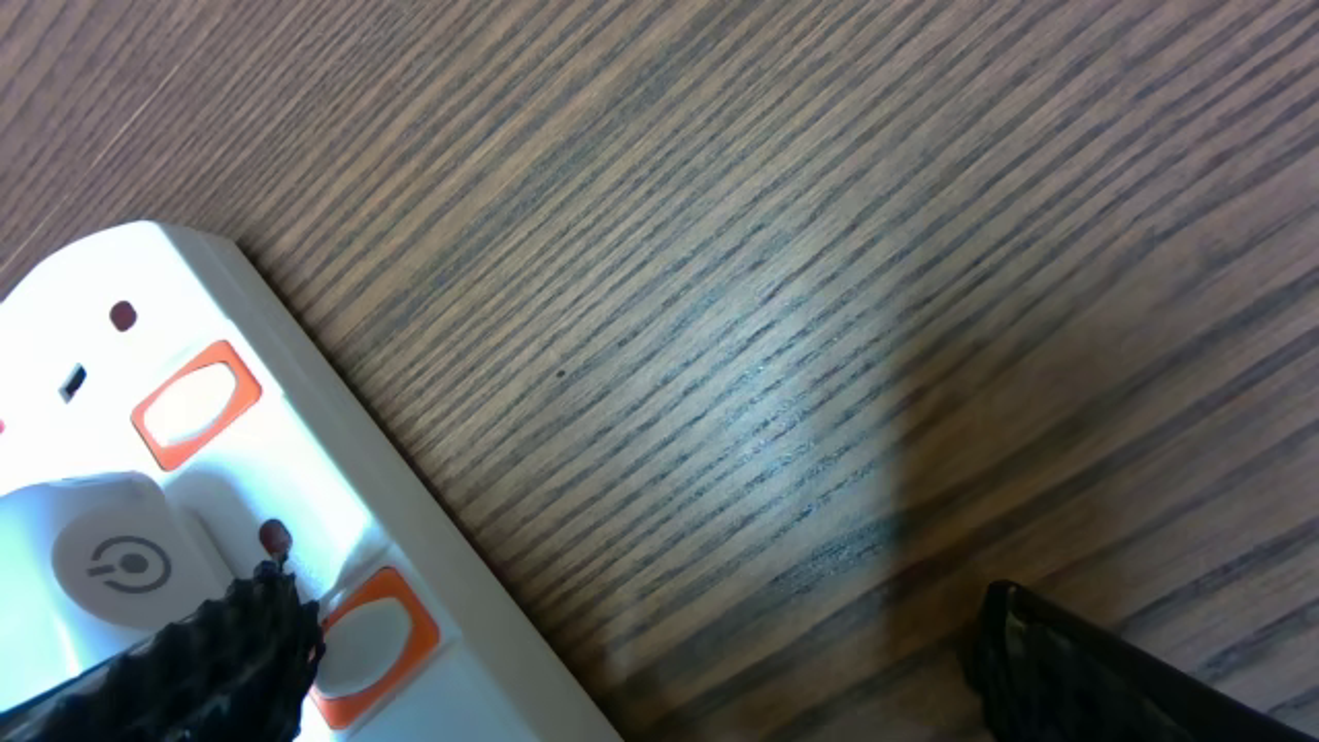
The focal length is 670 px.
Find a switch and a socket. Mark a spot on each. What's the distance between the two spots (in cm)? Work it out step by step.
Switch: pixel (361, 627), depth ~ 10.6 cm
Socket: pixel (209, 475), depth ~ 11.6 cm
Difference in the image plane ~ 3.8 cm
Depth difference = 11.6 - 10.6 = 1.0 cm
Total distance = sqrt(difference in the image plane**2 + depth difference**2) = sqrt(3.8**2 + 1.0**2) = 3.9 cm
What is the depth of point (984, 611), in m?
0.09
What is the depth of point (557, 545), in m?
0.12
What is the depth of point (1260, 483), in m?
0.09
